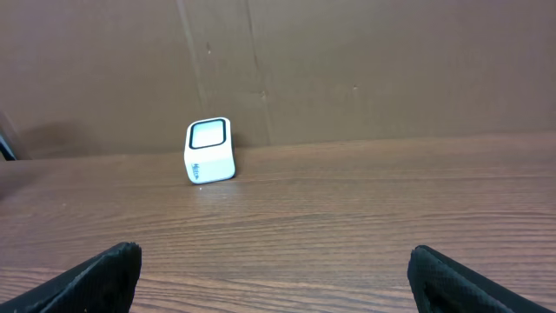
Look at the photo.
Prompt: How far from the camera would you say the spot at 314,163 is?
Response: Around 550 mm.

Prompt: how far between the spot at 234,181 and the spot at 314,163
Response: Roughly 158 mm.

Prompt: From this vantage point, how far off is the spot at 215,36?
Response: It's 580 mm away.

